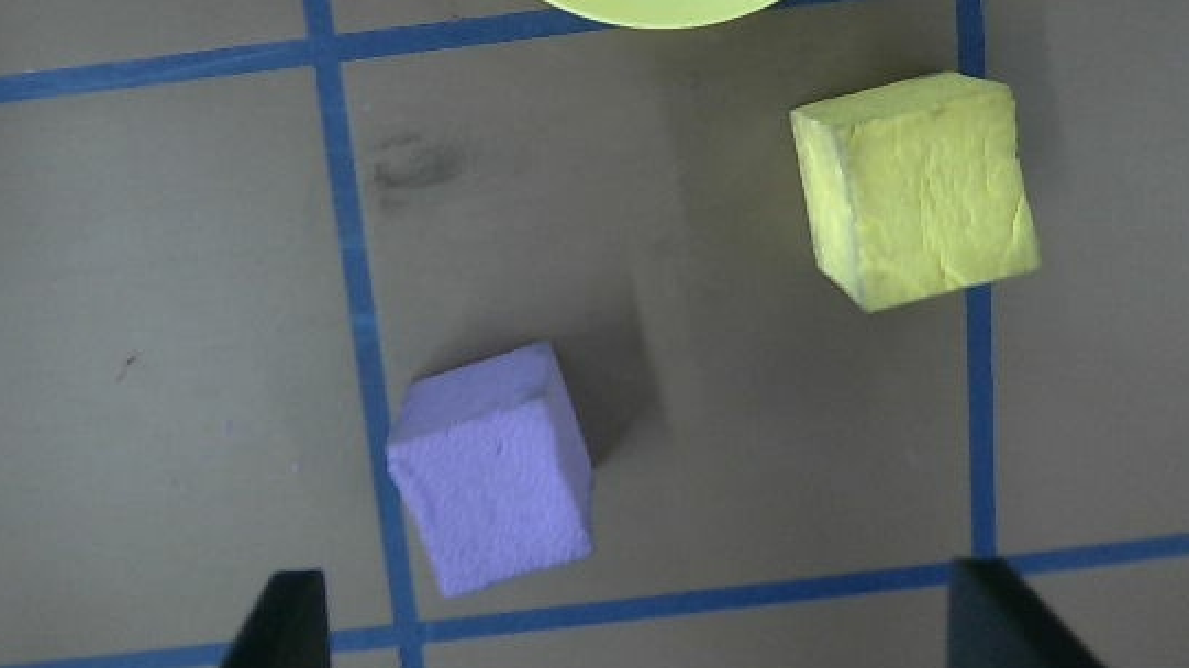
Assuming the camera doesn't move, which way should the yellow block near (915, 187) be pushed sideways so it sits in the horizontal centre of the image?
Left.
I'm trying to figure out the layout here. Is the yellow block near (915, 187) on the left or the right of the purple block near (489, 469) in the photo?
Right.
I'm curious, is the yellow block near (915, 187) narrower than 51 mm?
No.
